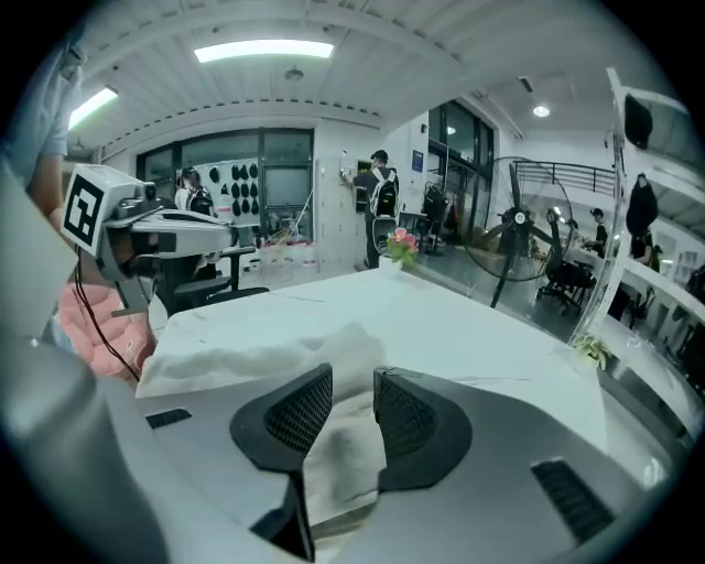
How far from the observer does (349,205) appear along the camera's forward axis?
2512 millimetres

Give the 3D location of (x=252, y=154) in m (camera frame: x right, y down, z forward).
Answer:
(-1.798, -2.321, 2.254)

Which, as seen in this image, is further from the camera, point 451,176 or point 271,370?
point 451,176

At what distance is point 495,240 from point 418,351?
111.7 centimetres

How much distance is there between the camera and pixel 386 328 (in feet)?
0.980

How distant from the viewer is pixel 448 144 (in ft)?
10.811

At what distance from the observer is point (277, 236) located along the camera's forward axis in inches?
107.84

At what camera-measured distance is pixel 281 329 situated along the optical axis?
28.0 cm

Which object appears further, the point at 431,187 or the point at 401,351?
the point at 431,187

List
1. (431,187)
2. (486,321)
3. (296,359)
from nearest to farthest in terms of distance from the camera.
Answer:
1. (296,359)
2. (486,321)
3. (431,187)

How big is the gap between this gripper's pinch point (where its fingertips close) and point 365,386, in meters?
0.104

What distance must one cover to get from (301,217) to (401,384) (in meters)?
3.240

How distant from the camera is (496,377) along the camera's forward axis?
0.604 ft

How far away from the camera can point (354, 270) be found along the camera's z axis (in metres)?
2.847

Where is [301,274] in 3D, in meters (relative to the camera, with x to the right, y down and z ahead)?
(-0.839, -0.156, 2.601)

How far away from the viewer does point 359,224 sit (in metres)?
2.699

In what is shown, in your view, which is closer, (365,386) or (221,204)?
(365,386)

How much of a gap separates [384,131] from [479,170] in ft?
12.248

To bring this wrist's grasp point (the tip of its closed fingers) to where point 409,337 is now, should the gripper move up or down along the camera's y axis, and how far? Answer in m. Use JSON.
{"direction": "down", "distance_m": 0.040}

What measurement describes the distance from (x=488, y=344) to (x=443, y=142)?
5.256 m

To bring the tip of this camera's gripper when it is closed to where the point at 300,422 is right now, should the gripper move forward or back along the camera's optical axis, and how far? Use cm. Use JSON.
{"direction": "back", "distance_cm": 3.8}

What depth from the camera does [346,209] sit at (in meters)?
2.523

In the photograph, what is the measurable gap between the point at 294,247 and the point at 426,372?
105.72 inches

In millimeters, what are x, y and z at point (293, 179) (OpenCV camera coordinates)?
(-1102, -1944, 2666)

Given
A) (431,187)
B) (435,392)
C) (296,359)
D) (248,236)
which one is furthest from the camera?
(431,187)

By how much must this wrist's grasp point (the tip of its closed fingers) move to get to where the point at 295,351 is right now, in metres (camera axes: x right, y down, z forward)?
(-0.078, 0.046, 0.121)

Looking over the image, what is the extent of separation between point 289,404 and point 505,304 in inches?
83.03
